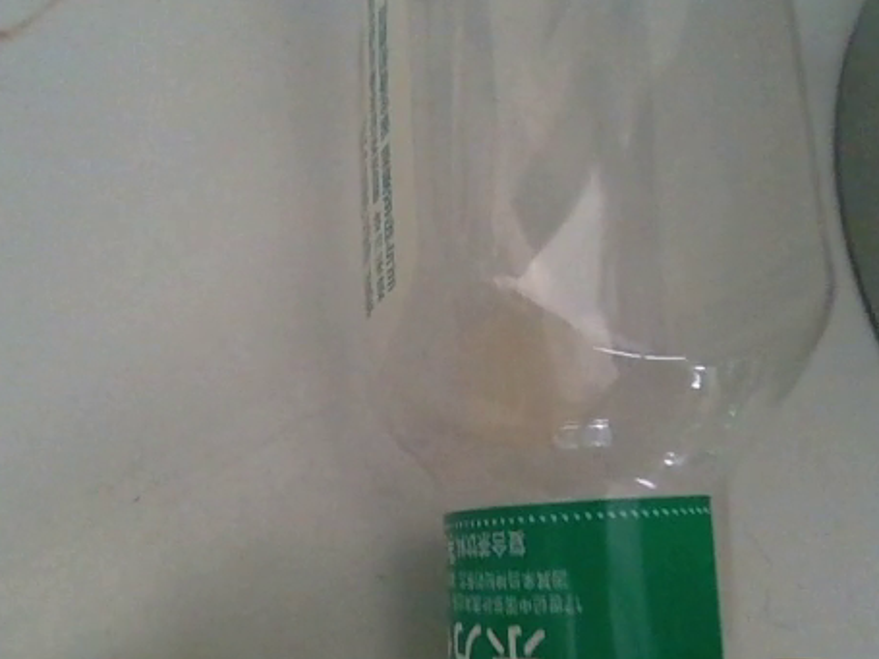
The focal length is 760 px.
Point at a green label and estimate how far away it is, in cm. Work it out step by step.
Position in the image: (586, 625)
Endpoints: (452, 626), (716, 608)
Span in pixels = √((716 − 452)² + (626 − 608)²) = 265 px
True span ≈ 3.3 cm
Depth = focal length × true span / span in pixels = 760 × 3.3 / 265 = 9.5 cm
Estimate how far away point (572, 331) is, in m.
0.097
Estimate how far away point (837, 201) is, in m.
0.172
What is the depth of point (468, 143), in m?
0.099
